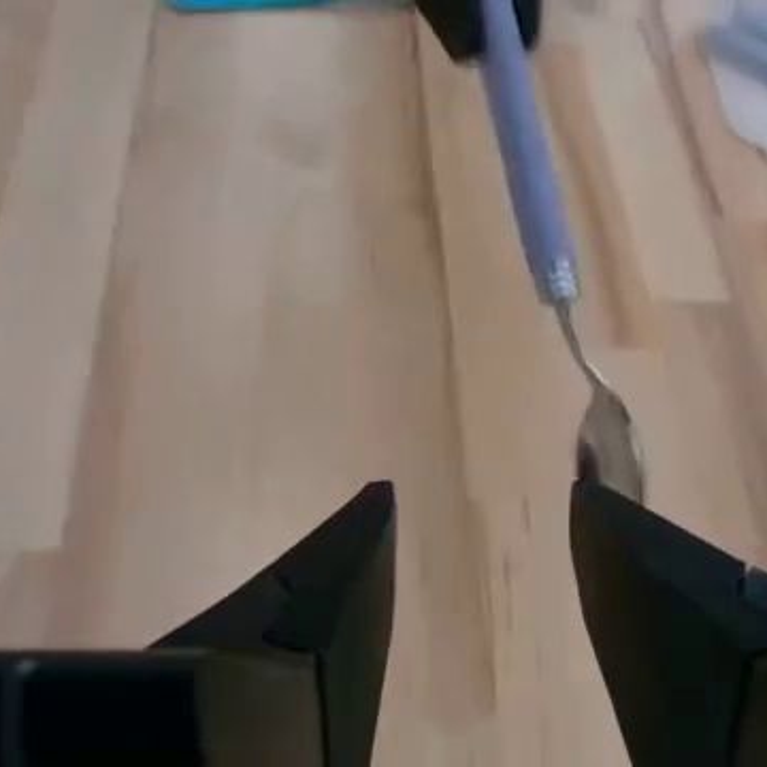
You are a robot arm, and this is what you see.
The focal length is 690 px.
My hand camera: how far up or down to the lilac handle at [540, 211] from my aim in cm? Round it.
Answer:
4cm up
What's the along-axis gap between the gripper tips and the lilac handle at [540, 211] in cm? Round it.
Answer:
about 5cm
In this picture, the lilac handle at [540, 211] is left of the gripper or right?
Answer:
right
